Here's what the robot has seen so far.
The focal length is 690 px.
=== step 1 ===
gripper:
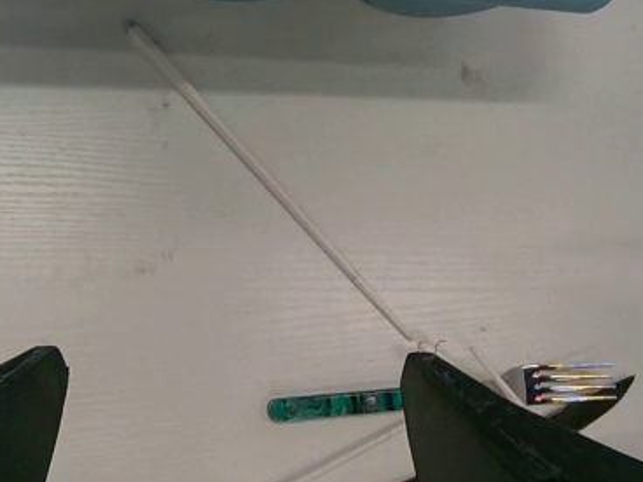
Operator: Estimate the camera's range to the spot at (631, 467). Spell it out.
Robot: nine centimetres
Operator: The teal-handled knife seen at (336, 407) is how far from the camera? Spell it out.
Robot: thirty-seven centimetres
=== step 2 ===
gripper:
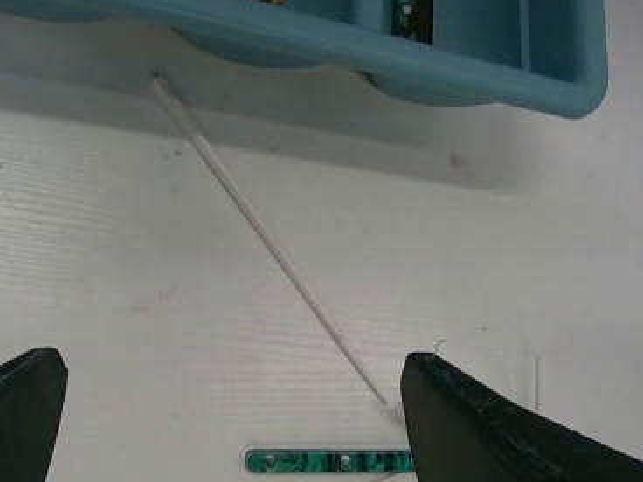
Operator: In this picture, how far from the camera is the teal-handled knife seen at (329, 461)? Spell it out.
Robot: thirty-eight centimetres
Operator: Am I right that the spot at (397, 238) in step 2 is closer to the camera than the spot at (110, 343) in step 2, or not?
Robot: no
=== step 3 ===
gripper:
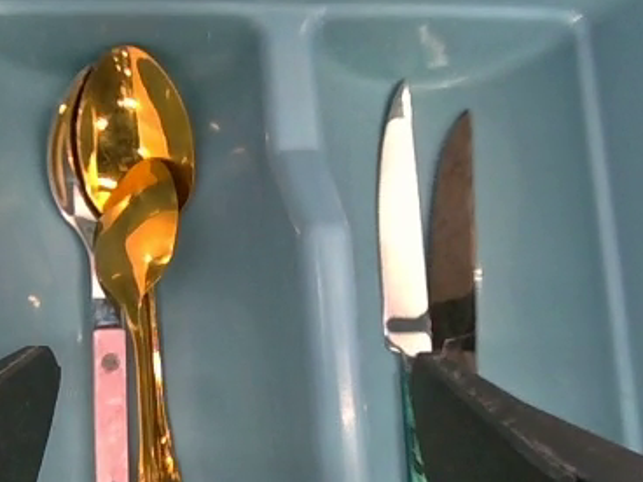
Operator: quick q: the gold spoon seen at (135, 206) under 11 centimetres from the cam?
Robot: no
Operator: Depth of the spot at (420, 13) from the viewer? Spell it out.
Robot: twenty-four centimetres
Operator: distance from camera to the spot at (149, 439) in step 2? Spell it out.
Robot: thirty-four centimetres
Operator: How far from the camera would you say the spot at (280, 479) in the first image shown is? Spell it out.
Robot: thirty-six centimetres
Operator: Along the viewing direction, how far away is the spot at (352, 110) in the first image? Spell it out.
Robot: forty-one centimetres
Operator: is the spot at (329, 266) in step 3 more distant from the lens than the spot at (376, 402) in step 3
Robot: no
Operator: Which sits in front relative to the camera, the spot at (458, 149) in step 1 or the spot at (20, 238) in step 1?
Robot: the spot at (20, 238) in step 1
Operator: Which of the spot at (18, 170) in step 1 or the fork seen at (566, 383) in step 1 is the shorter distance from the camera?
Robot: the spot at (18, 170) in step 1
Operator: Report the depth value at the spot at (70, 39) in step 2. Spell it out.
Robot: thirty-seven centimetres
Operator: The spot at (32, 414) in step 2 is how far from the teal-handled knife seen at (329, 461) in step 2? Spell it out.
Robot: twenty-eight centimetres
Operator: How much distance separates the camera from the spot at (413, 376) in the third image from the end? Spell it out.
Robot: fifteen centimetres
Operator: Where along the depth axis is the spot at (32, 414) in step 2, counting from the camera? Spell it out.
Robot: twelve centimetres
